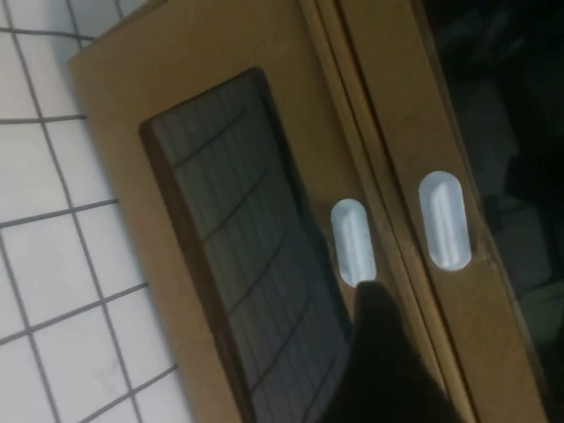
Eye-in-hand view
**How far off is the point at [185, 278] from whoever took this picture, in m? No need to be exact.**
0.28 m

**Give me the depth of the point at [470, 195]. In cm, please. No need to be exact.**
21 cm

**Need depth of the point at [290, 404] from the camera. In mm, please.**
263 mm

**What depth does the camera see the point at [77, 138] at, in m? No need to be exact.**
0.29 m

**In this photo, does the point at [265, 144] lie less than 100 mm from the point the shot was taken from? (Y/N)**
N

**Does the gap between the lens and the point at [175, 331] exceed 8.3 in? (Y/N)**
Y

